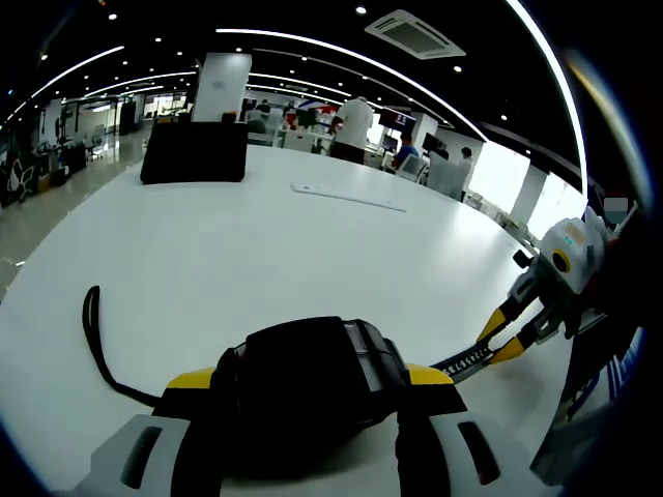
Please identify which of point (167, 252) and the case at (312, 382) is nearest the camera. the case at (312, 382)
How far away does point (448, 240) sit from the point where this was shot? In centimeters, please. 42.0 cm
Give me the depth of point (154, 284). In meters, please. 0.158 m
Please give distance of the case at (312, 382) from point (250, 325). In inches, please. 4.4 in
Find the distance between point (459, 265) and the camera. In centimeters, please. 33.6 cm
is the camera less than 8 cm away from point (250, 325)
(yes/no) no
